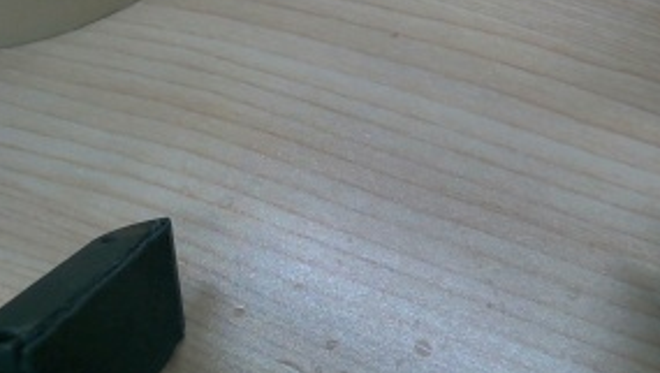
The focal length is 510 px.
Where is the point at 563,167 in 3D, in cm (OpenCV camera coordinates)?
(5.2, -0.4, 10.8)

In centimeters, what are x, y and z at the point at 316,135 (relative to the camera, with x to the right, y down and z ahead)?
(-0.3, -1.2, 11.8)

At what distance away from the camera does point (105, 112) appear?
0.127 metres

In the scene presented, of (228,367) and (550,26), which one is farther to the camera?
(550,26)

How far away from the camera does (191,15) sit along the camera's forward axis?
0.459 feet

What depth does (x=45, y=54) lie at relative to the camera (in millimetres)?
138

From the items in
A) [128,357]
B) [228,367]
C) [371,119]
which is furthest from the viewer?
[371,119]

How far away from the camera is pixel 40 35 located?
0.138 meters

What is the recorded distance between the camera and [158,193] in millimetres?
115

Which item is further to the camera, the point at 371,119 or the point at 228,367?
the point at 371,119

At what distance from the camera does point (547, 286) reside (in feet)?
0.316

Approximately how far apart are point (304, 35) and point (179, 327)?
0.079 meters

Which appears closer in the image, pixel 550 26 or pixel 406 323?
pixel 406 323

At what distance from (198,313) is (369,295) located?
34 mm

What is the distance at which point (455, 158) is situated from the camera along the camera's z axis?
0.112 metres

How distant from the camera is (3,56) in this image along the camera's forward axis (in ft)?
0.454

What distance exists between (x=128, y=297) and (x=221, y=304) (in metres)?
0.032

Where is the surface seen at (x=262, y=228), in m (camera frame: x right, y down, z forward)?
(-0.014, 0.009, 0.108)

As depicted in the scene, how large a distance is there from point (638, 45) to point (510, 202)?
0.194 feet

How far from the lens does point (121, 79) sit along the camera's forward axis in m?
0.131

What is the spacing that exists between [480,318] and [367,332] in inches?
0.87

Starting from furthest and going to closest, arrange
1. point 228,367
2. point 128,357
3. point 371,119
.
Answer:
1. point 371,119
2. point 228,367
3. point 128,357

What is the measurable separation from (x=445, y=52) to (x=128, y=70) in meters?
0.080
